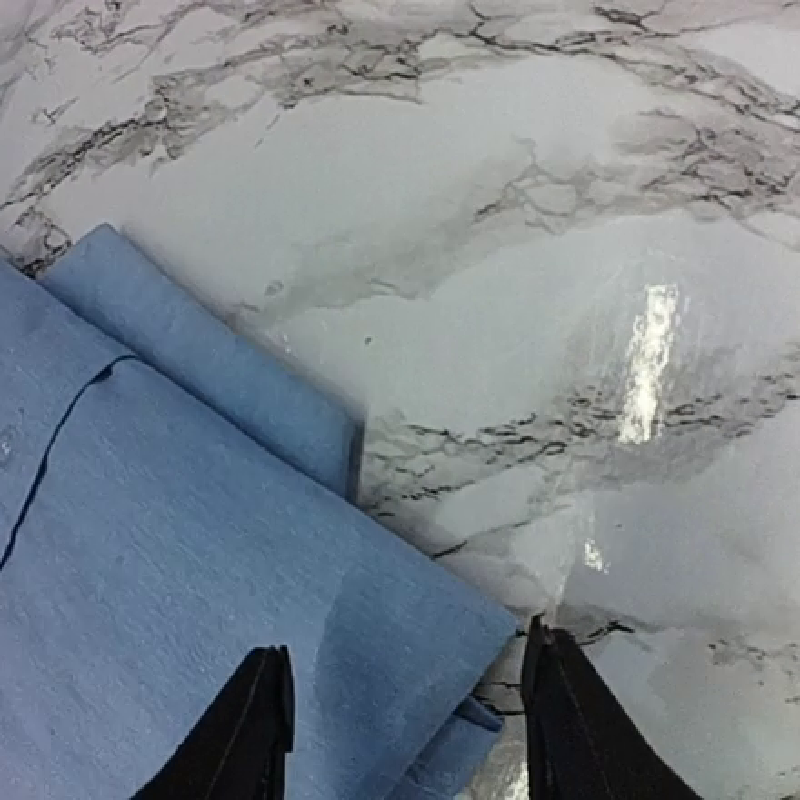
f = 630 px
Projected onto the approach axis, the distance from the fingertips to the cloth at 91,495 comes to 5.7 centimetres.
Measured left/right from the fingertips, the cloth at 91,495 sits 7.7 centimetres left.
